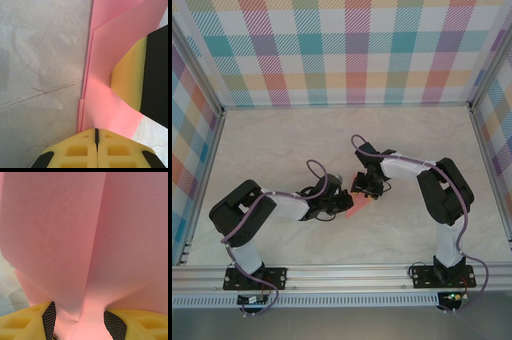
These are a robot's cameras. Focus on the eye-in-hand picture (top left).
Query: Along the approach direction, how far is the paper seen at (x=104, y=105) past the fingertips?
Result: 17 millimeters or so.
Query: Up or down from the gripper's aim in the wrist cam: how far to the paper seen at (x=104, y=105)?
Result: Shift 14 millimeters up to line up.
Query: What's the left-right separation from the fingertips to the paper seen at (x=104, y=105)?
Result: Probably 6 millimeters to the right.
